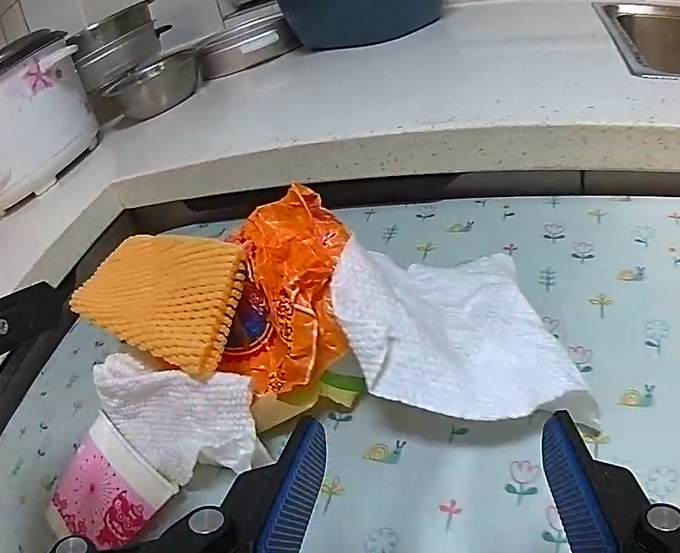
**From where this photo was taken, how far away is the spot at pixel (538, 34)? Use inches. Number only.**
20.5

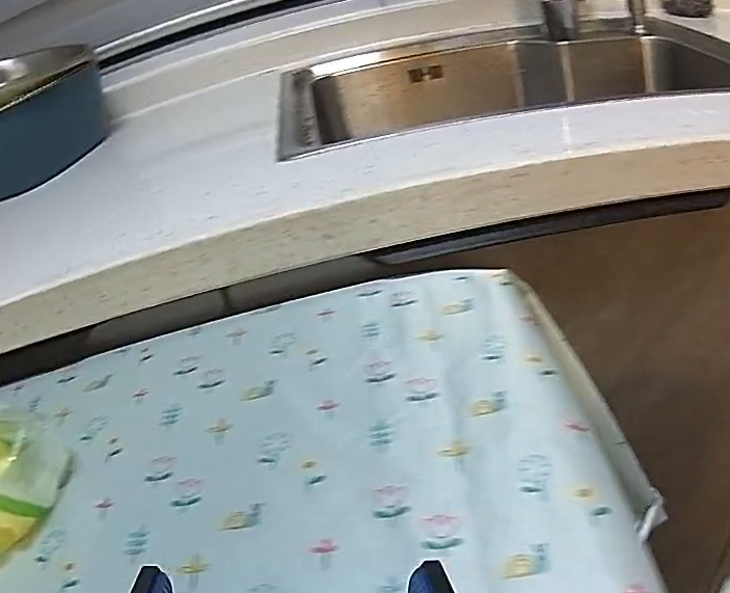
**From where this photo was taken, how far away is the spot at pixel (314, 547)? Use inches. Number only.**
10.6

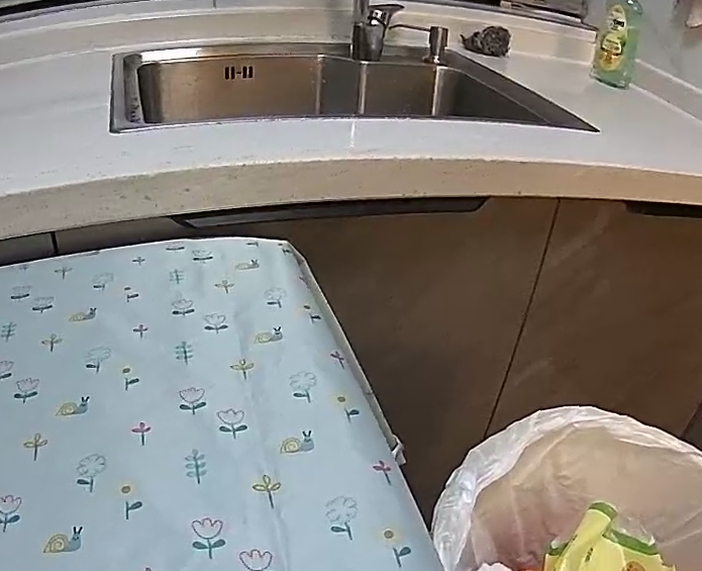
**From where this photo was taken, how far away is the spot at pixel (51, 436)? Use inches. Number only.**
12.6

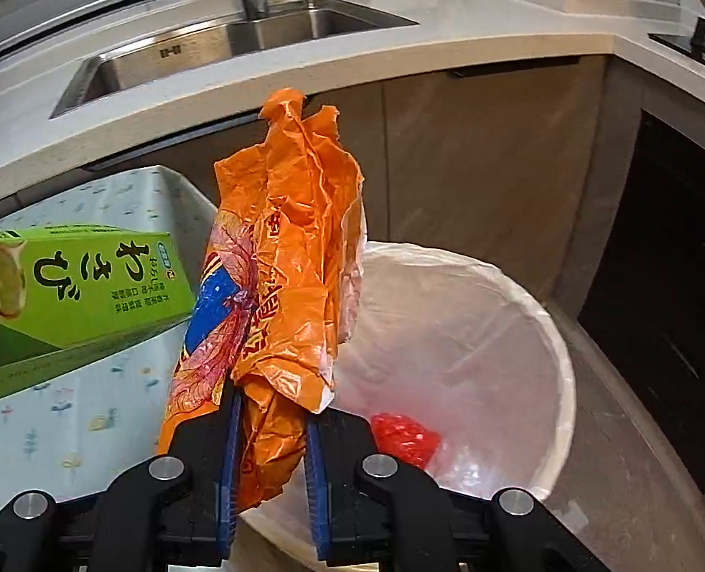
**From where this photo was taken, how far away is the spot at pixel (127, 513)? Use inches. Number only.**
2.4

